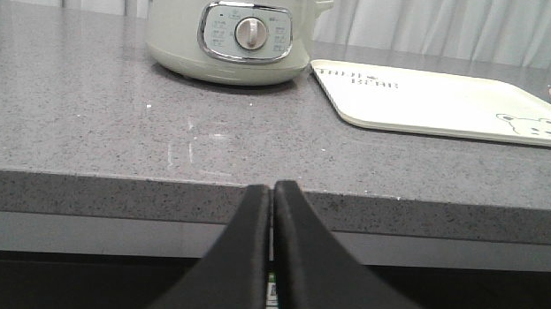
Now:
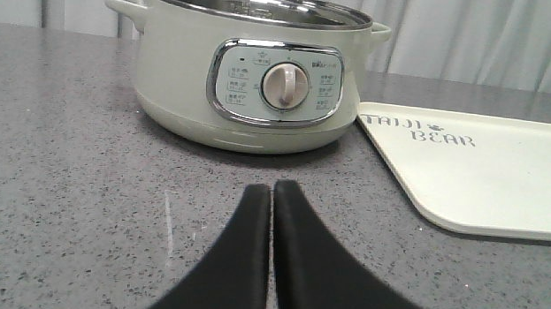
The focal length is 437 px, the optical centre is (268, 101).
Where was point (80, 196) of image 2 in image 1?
[116, 101]
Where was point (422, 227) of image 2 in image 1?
[341, 125]
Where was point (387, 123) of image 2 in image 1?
[335, 73]
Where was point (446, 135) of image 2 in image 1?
[378, 81]
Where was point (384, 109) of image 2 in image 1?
[334, 65]
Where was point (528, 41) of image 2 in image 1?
[463, 18]
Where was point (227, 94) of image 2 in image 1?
[212, 39]
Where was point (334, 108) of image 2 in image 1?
[287, 51]
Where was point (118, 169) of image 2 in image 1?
[138, 90]
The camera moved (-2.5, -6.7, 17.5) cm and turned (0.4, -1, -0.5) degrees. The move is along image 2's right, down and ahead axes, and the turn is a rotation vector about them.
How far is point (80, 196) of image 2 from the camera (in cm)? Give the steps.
In image 1: (116, 101)
Lens distortion: small
With the camera's turn undone = (116, 101) rotated by (-0.4, 1, 0.5) degrees = (124, 103)
Disparity in y = 103 - 196 = -93 px
Pixels from centre = 103 - 101 = 2 px
Depth = (focal length * move down - pixels from centre * move ahead) / disparity = (437 * (-6.7) - 2 * 17.5) / (-93) = (-2927.9 - 35) / (-93) = -2962.9 / (-93) = 31.9 cm
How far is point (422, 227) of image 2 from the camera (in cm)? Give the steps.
In image 1: (341, 125)
Lens distortion: small
With the camera's turn undone = (341, 125) rotated by (-0.4, 1, 0.5) degrees = (349, 129)
Disparity in y = 129 - 227 = -98 px
Pixels from centre = 129 - 101 = 28 px
Depth = (focal length * move down - pixels from centre * move ahead) / disparity = (437 * (-6.7) - 28 * 17.5) / (-98) = (-2927.9 - 490) / (-98) = -3417.9 / (-98) = 34.9 cm
